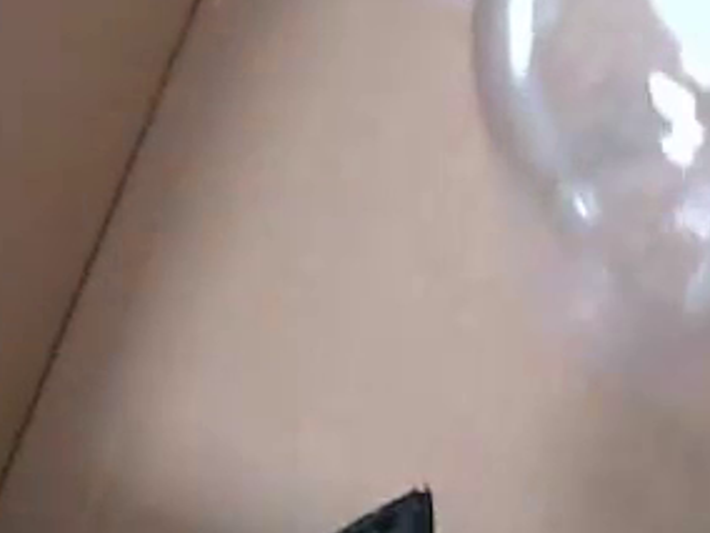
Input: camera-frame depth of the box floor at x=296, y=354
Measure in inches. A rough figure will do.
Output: 7 in
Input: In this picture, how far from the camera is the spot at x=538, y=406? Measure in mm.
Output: 171 mm
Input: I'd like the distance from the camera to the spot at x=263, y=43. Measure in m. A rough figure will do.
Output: 0.19 m
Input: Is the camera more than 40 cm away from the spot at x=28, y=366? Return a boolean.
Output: false
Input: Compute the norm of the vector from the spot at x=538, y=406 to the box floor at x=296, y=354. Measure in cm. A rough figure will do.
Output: 4 cm
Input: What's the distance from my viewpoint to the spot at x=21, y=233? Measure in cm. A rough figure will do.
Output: 17 cm
